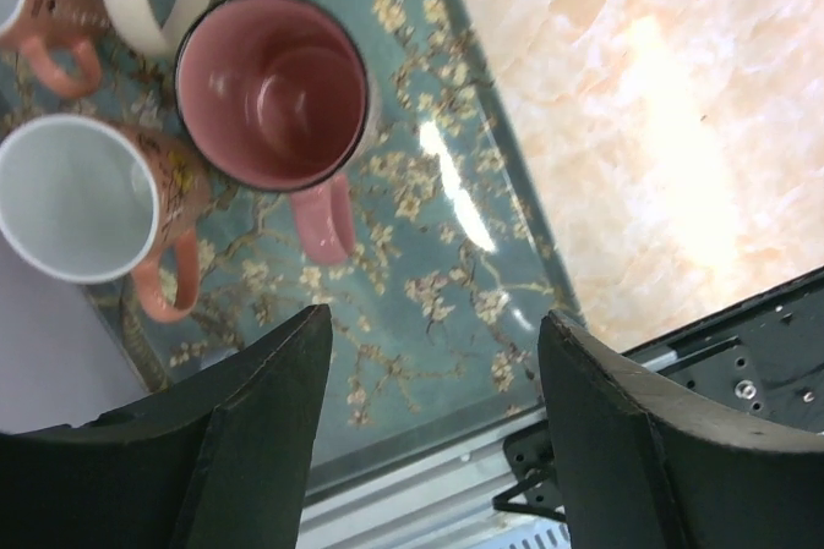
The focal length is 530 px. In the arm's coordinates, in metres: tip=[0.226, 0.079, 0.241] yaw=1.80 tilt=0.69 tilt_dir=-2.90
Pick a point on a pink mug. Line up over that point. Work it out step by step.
Pink mug: at (278, 99)
Spot straight below the gripper: (431, 228)
Gap right in the picture ≈ -0.099 m
Gap up in the picture ≈ 0.085 m
Picture right, in the arm's axes = (cos(yaw), sin(yaw)) = (cos(1.80), sin(1.80)) = (-0.227, 0.974)
Picture up, in the arm's axes = (-sin(yaw), cos(yaw)) = (-0.974, -0.227)
Move = gap right * picture right + gap up * picture up = -0.099 * (-0.227, 0.974) + 0.085 * (-0.974, -0.227) = (-0.060, -0.116) m
Goal = tip + move = (0.226, 0.079) + (-0.060, -0.116) = (0.166, -0.037) m
Distance to move = sqrt((-0.060)^2 + (-0.116)^2) = 0.131 m
Lined up already (within 0.02 m)? 0.131 >= 0.02, so no
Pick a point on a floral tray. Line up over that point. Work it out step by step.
Floral tray: at (448, 286)
Spot straight below the gripper: (431, 228)
Gap right in the picture ≈ 0.013 m
Gap up in the picture ≈ -0.042 m
Picture right, in the arm's axes = (cos(yaw), sin(yaw)) = (cos(1.80), sin(1.80)) = (-0.227, 0.974)
Picture up, in the arm's axes = (-sin(yaw), cos(yaw)) = (-0.974, -0.227)
Move = gap right * picture right + gap up * picture up = 0.013 * (-0.227, 0.974) + (-0.042) * (-0.974, -0.227) = (0.038, 0.022) m
Goal = tip + move = (0.226, 0.079) + (0.038, 0.022) = (0.264, 0.101) m
Distance to move = sqrt(0.038^2 + 0.022^2) = 0.044 m
Lined up already (within 0.02 m)? 0.044 >= 0.02, so no
